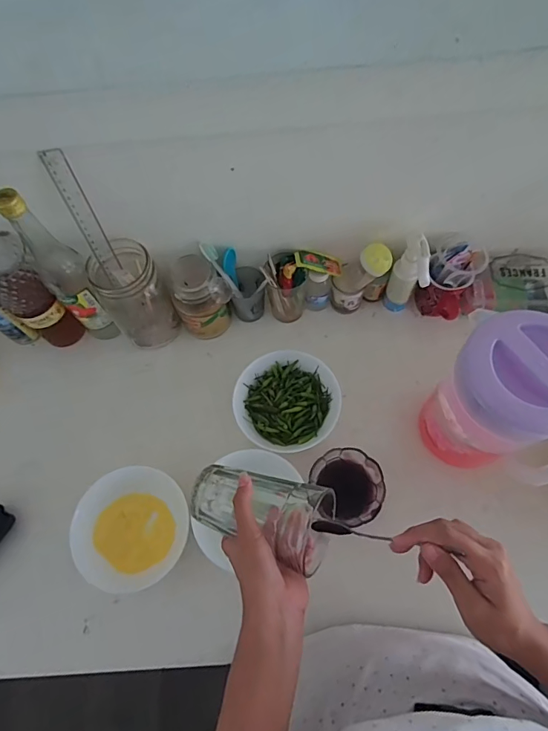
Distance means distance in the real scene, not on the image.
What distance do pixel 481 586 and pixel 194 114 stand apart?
611mm

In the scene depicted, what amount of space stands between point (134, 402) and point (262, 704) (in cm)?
48.7

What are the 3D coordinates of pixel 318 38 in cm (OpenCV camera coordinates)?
(5.9, -43.2, 57.0)

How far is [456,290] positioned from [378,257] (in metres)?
0.130

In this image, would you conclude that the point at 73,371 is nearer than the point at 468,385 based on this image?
No

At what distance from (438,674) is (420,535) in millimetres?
120

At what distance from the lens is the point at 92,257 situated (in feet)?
1.824

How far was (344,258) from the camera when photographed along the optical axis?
25.02 inches

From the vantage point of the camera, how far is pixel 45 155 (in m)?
0.457

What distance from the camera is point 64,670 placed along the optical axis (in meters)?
0.512

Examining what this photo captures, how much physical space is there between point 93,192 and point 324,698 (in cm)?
55.7

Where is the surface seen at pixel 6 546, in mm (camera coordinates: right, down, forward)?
(-353, 239, 570)

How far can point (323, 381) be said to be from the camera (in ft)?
2.026

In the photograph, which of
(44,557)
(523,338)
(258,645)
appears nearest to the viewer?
(258,645)

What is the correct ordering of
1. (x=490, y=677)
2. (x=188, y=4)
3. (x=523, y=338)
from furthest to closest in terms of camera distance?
(x=188, y=4), (x=523, y=338), (x=490, y=677)

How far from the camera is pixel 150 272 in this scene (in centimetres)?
57.2

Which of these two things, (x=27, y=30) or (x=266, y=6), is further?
(x=266, y=6)

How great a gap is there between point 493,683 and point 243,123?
686 millimetres

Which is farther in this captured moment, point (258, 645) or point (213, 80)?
point (213, 80)

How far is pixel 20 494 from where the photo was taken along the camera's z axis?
1.940 ft

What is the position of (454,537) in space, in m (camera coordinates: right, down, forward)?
(0.137, 0.130, 0.327)

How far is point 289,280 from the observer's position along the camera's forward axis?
0.602 metres

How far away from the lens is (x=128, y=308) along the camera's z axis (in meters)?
0.625
